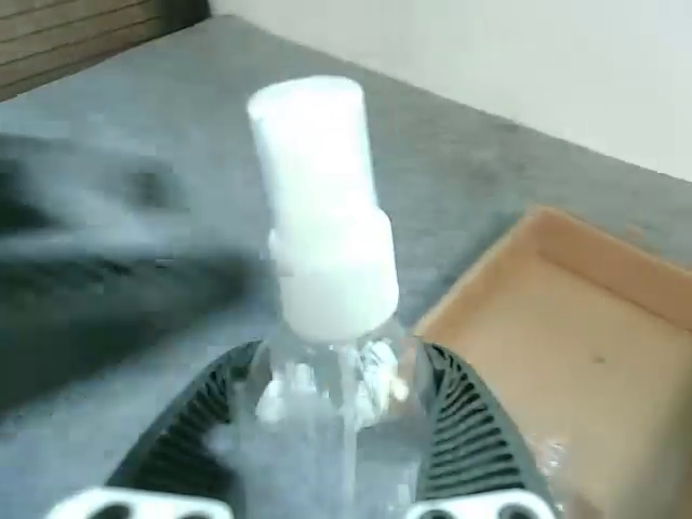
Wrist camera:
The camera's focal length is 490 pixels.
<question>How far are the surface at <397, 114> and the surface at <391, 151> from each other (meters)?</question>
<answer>0.061 m.</answer>
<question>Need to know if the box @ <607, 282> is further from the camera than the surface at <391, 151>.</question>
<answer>No.</answer>
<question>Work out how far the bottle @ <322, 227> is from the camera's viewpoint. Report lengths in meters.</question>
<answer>0.081 m.</answer>
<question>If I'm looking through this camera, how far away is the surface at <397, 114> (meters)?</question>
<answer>0.472 m.</answer>
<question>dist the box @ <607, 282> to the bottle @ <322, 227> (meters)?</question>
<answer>0.287 m.</answer>
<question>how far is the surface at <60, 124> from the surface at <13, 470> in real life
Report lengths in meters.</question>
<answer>0.351 m.</answer>
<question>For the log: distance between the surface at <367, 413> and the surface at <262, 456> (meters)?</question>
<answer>0.021 m.</answer>
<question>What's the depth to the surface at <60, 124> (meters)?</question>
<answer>0.482 m.</answer>
